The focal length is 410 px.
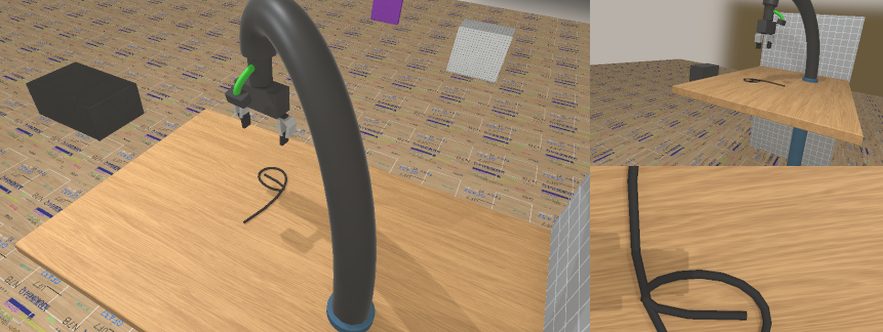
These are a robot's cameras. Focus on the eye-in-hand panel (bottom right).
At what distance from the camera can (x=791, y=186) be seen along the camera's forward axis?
28.5cm

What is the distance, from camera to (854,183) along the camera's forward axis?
28.9 cm

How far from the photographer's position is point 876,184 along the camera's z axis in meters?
0.290

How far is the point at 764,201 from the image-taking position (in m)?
0.286
